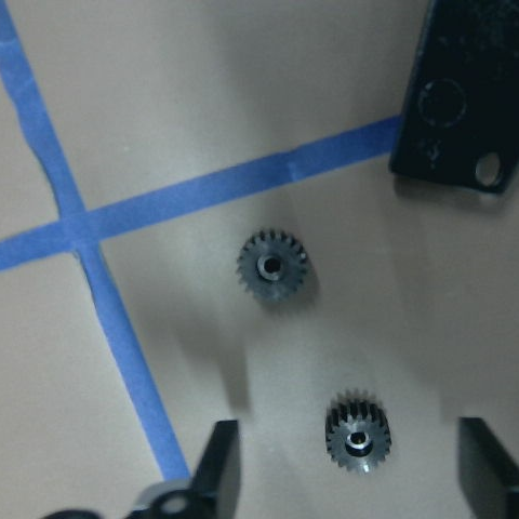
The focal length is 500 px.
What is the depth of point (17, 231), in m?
0.161
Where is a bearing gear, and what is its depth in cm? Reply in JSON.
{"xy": [274, 260], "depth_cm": 15.4}
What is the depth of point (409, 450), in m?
0.176
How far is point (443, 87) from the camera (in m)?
0.140
